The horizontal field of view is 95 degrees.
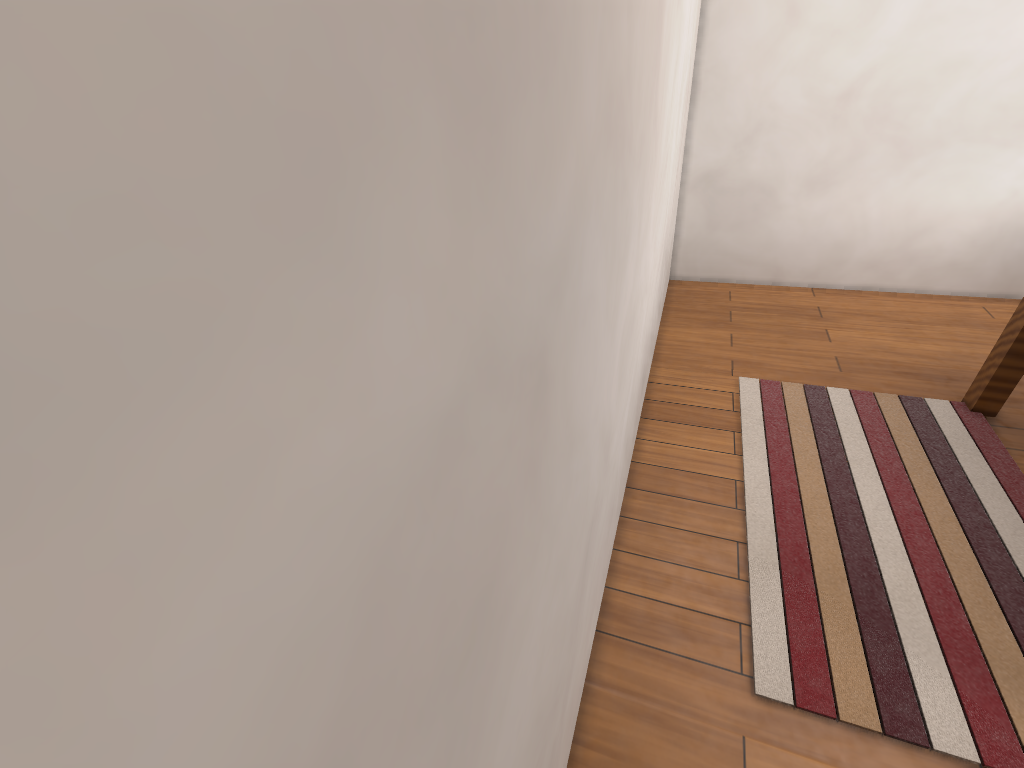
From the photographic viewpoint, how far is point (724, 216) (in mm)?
2673

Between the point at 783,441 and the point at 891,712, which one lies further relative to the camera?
the point at 783,441

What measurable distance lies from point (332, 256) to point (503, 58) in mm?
173

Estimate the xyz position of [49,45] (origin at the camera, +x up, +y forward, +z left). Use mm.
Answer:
(57, 79, 78)

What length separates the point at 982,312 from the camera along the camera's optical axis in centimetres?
235.4

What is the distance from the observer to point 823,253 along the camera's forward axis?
2.611m

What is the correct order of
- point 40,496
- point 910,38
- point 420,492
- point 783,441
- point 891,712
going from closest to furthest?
point 40,496 < point 420,492 < point 891,712 < point 783,441 < point 910,38

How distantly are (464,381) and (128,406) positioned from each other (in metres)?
0.166

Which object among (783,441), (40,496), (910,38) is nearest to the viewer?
(40,496)

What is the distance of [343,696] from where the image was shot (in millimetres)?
185

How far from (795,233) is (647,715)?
8.375ft

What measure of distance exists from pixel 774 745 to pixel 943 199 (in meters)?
2.642

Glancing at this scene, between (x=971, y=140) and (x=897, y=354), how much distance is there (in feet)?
3.447

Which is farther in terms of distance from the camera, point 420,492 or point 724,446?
point 724,446

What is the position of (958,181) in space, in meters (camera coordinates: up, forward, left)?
(0.975, 2.245, -2.150)

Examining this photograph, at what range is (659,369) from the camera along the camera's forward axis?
2190 millimetres

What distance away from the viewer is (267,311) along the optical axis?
12.7 centimetres

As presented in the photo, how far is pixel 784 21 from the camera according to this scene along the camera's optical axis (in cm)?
213.3

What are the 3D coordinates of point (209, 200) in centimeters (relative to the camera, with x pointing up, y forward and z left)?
(4.3, 10.8, 7.0)

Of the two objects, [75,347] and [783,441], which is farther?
[783,441]

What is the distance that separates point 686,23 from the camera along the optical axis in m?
1.474

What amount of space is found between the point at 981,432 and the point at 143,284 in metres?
2.377

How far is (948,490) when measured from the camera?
1.487 meters
